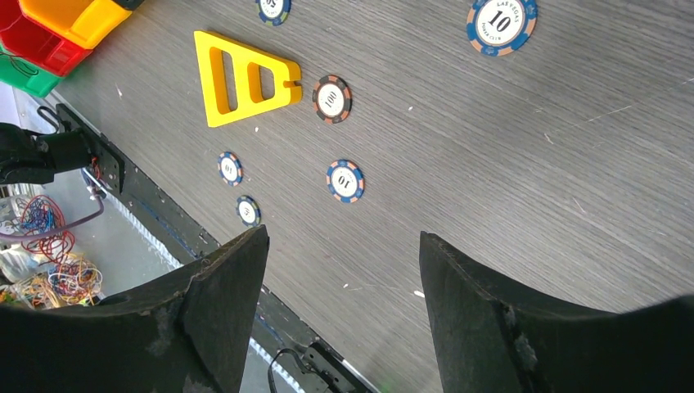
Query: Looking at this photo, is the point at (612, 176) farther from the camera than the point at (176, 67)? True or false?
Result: False.
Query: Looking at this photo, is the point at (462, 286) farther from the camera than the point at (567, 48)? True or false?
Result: False.
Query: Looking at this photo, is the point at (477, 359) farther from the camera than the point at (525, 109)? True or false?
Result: False.
